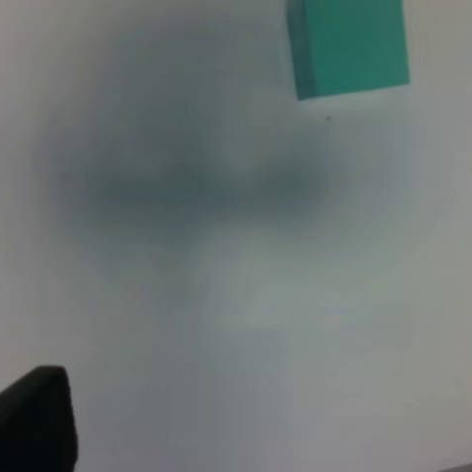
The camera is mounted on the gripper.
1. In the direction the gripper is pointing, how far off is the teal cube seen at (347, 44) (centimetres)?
16.1 cm.
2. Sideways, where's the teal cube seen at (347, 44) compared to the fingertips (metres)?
Right: 0.025 m.
